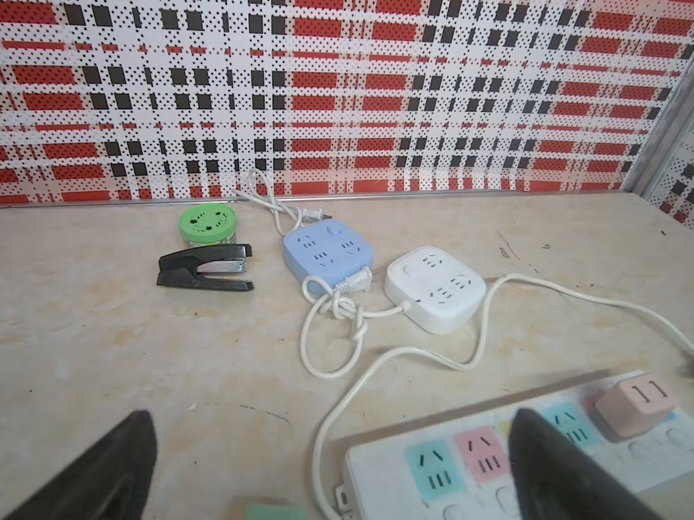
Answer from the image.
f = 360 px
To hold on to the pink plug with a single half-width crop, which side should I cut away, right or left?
Left
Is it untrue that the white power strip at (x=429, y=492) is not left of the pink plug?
Yes
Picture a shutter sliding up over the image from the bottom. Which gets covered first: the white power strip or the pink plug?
The white power strip
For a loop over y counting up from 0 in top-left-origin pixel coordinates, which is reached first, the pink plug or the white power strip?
The pink plug
